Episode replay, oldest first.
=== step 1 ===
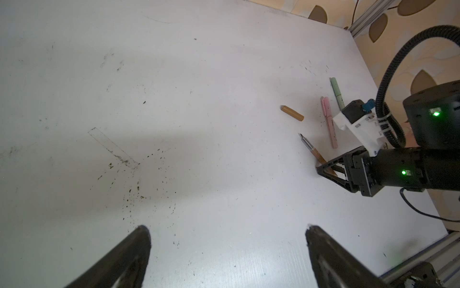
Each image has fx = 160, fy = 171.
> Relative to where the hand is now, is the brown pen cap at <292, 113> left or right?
I'd say right.
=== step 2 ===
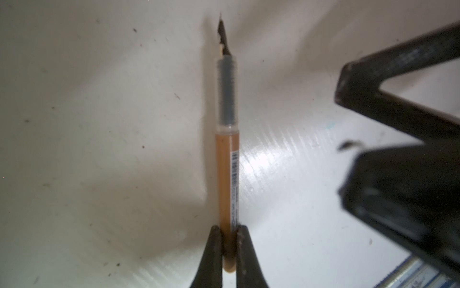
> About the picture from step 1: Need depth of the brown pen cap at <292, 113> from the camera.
377 millimetres or so.
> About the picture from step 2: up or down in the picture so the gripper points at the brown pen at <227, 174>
Go up to aim at the brown pen at <227, 174>.
